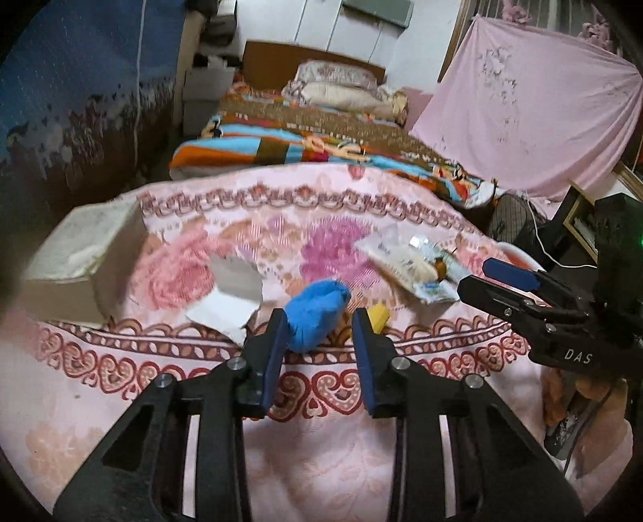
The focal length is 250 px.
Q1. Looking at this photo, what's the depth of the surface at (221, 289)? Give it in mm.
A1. 152 millimetres.

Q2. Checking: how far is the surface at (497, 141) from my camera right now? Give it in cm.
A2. 103.6 centimetres.

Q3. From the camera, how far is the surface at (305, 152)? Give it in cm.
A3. 58.7 centimetres.

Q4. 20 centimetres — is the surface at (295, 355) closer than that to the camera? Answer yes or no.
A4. Yes.

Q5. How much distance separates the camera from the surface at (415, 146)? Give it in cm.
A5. 126.4 centimetres.

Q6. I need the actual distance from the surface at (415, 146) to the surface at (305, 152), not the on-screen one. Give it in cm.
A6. 98.4 centimetres.

